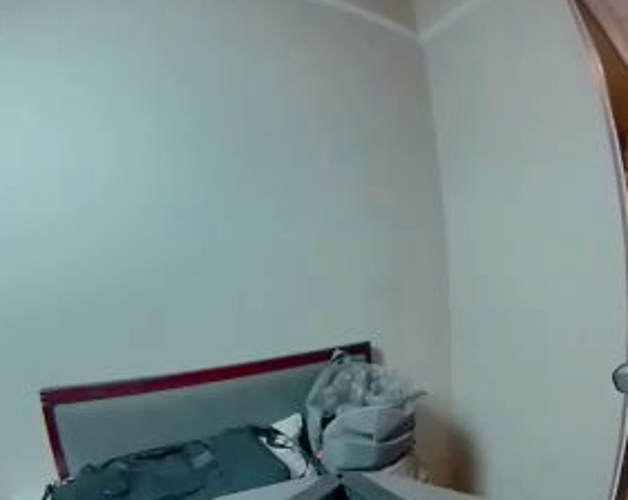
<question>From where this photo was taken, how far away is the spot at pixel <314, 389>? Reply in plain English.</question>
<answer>Around 799 mm.</answer>
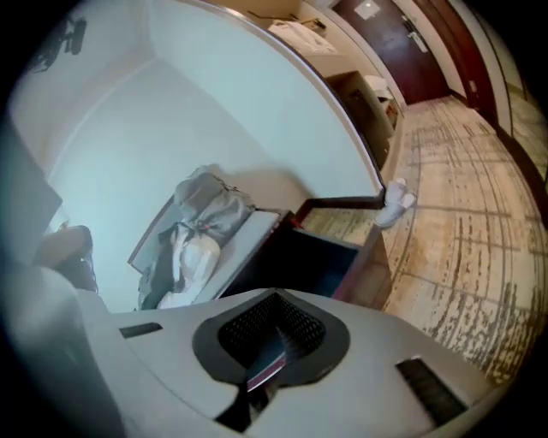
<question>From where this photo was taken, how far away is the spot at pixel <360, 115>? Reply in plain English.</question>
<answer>Around 506 mm.</answer>
